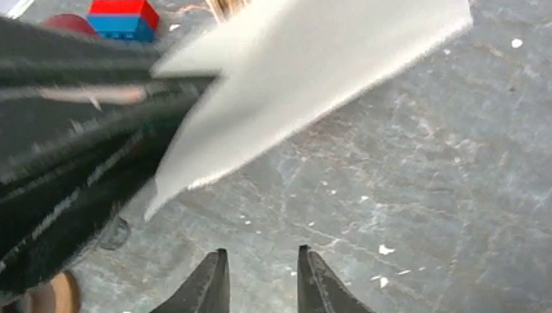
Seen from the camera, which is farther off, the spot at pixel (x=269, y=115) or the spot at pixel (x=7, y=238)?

spot at pixel (x=269, y=115)

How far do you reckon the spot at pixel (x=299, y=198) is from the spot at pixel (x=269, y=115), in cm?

33.0

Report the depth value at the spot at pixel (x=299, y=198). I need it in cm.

47.2

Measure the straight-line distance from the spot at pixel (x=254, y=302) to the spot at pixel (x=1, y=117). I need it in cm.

37.8

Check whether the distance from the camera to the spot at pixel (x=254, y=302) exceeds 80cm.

no

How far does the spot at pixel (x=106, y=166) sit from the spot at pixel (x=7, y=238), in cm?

2.6

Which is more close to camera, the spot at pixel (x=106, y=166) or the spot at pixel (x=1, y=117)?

spot at pixel (x=1, y=117)

